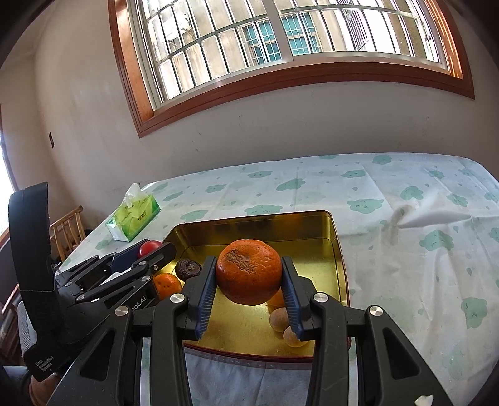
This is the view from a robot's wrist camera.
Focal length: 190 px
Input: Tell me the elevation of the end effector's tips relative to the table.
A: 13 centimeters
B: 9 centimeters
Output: B
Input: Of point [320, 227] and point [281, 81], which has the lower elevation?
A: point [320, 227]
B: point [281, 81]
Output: A
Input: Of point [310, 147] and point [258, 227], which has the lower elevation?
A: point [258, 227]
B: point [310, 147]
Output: B
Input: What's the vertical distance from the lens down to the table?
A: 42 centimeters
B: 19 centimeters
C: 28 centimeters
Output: B
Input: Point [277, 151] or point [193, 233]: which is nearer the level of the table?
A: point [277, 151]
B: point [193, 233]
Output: A
